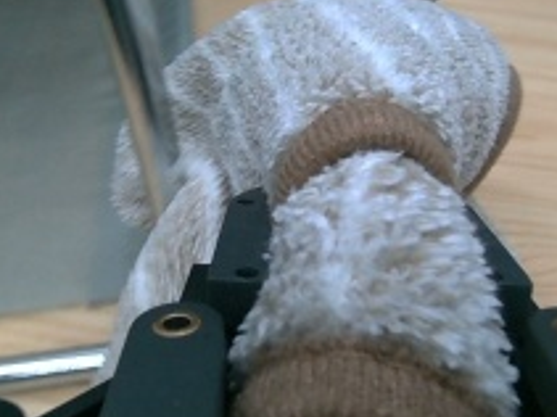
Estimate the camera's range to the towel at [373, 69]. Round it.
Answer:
11 centimeters
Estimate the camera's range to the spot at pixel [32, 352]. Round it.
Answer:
18 centimeters
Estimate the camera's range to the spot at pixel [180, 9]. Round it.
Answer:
37 centimeters
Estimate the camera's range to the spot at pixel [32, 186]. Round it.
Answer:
24 centimeters
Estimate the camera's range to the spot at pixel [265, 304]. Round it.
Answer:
7 centimeters
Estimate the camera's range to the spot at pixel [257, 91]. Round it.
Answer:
12 centimeters
